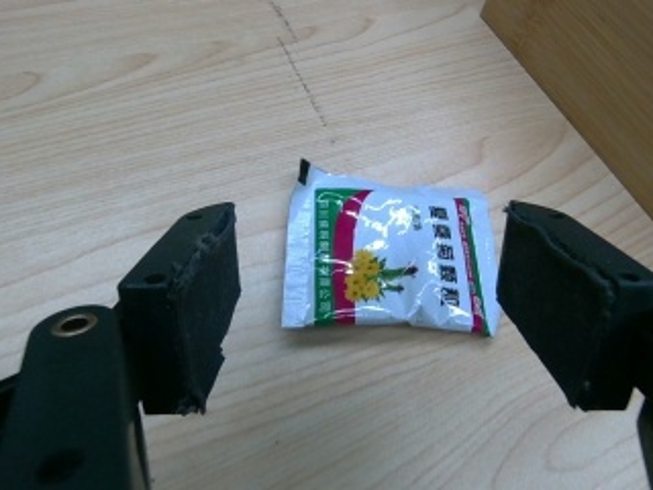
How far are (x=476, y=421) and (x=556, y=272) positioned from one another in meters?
0.082

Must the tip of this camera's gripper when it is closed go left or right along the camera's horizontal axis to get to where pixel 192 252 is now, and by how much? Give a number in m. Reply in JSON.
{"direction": "left", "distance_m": 0.033}

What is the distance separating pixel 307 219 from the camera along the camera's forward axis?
17.1 centimetres

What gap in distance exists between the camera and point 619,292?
0.070m

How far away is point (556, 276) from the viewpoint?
0.277ft

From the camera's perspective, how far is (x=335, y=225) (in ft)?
0.556

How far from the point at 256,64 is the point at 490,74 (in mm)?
122

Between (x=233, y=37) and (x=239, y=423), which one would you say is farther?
(x=233, y=37)

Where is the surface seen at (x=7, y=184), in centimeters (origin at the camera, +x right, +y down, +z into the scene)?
(-12.3, -2.3, 17.3)

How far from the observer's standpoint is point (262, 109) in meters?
0.203

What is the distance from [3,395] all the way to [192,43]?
0.197 metres

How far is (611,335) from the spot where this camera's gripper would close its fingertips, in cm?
5.6

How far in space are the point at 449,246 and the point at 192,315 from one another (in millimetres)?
113

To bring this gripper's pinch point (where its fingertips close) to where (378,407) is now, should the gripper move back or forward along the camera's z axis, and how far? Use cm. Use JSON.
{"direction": "forward", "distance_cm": 3.8}

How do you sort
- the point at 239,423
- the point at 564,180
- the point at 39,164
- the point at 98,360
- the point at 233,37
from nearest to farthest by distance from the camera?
1. the point at 98,360
2. the point at 239,423
3. the point at 39,164
4. the point at 564,180
5. the point at 233,37

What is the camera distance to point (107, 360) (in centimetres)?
6.5

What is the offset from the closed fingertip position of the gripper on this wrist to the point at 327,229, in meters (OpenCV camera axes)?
(-0.008, -0.001, 0.061)

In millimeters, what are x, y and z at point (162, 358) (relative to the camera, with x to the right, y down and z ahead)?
(-28, 19, 77)

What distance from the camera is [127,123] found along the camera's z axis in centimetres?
19.2

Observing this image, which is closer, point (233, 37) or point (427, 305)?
point (427, 305)

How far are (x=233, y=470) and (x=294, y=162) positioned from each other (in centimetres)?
11.9

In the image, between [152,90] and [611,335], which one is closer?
[611,335]

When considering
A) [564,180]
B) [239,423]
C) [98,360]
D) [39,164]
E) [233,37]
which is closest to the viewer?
[98,360]

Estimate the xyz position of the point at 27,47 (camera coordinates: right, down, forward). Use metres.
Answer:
(-0.139, -0.091, 0.209)

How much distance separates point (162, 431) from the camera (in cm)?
13.7

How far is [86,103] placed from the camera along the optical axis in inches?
7.71

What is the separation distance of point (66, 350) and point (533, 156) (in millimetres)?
203
